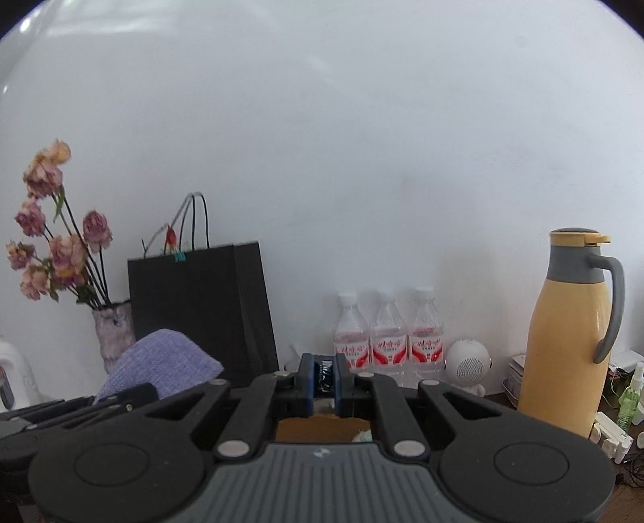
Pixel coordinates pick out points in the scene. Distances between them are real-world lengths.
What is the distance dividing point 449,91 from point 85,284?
76.5 cm

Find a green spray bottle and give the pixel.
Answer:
[632,396]

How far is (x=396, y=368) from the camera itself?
1.531 ft

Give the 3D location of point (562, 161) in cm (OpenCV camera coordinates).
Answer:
(46.9, -25.0, 40.4)

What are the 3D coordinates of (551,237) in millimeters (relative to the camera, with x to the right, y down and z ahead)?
(300, -68, 305)

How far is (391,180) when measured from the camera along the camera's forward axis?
0.47 metres

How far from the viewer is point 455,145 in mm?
441

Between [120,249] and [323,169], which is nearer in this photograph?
[323,169]

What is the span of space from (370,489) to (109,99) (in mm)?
928

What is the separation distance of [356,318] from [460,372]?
0.638 feet

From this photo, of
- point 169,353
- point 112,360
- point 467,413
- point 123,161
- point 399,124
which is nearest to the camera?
point 467,413

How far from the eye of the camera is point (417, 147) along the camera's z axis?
45.3 centimetres

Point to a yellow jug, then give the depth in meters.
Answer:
[568,334], 0.270 meters

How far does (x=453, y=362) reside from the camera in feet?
1.46

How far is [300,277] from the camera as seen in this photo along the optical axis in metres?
0.52

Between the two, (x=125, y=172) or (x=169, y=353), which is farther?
(x=125, y=172)

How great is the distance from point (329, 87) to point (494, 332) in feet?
1.77

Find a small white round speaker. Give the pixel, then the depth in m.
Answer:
[467, 364], 0.430 m

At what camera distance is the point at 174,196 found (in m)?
0.53

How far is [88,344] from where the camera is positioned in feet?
2.12

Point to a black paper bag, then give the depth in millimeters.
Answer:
[201,309], 444 millimeters
